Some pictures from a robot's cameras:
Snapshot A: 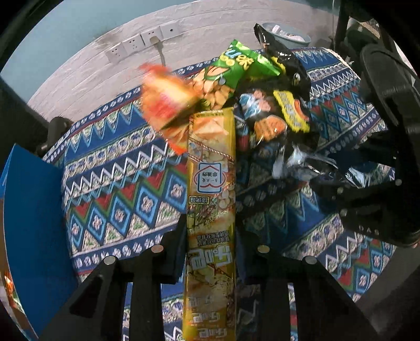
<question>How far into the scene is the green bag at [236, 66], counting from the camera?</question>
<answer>It's 14.3 centimetres away.</answer>
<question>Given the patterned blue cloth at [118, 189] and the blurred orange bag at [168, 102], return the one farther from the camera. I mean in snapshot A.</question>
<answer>The patterned blue cloth, by depth.</answer>
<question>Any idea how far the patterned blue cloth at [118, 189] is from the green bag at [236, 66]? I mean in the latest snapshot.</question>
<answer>19.3 centimetres or so.</answer>
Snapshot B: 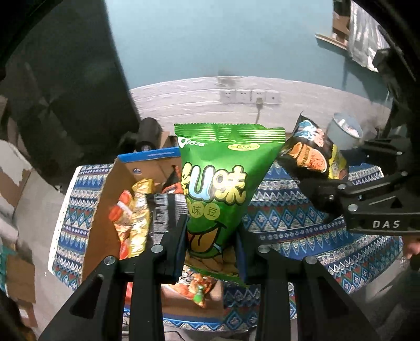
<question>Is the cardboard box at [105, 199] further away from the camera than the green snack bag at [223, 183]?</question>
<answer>Yes</answer>
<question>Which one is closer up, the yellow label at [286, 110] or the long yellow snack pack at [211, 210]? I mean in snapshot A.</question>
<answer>The closer one is the long yellow snack pack.</answer>
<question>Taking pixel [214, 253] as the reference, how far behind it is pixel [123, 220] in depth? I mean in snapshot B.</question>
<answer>The gap is 16.7 centimetres.</answer>
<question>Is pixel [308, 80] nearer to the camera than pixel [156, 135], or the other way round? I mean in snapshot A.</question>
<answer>Pixel [308, 80] is nearer.</answer>
